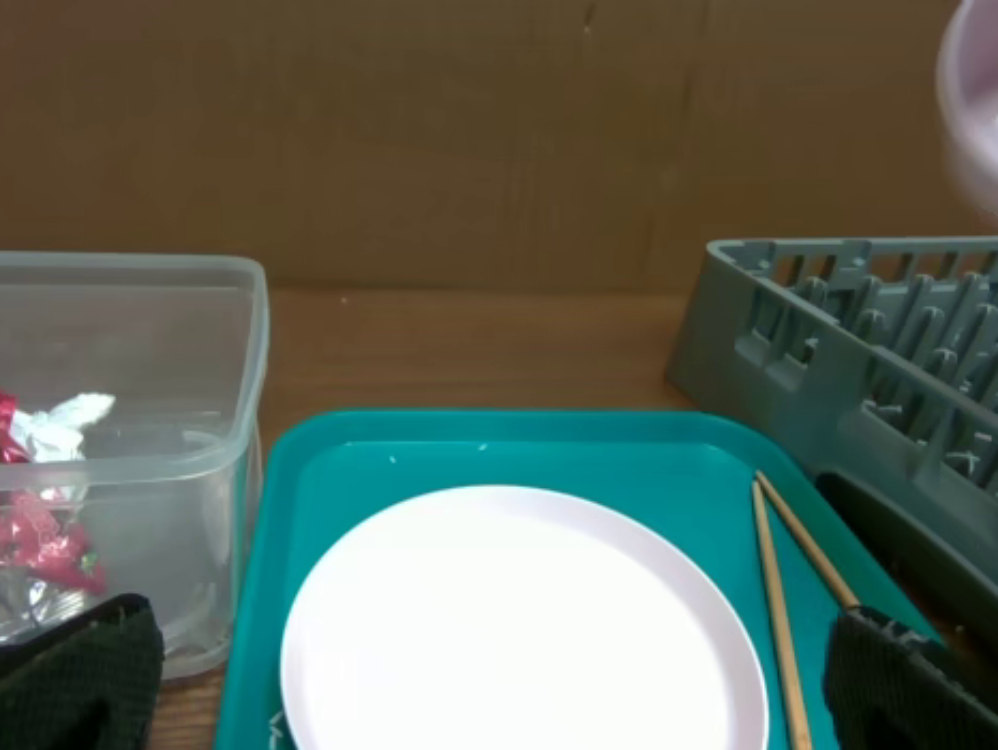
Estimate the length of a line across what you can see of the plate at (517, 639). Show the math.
Physical size ≈ 18.6 cm
Edges: (285, 628), (744, 628)
Size in the image = 744 - 285 = 459 px
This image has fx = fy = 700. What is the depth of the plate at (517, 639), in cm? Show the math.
Distance = focal length × physical size / size in the image = 700 × 18.6 / 459 = 28.4 cm
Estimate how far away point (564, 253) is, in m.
0.630
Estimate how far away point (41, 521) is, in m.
0.221
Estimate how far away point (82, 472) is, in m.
0.209
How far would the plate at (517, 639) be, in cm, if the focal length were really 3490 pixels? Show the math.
Distance = focal length × physical size / size in the image = 3490 × 18.6 / 459 = 141.4 cm
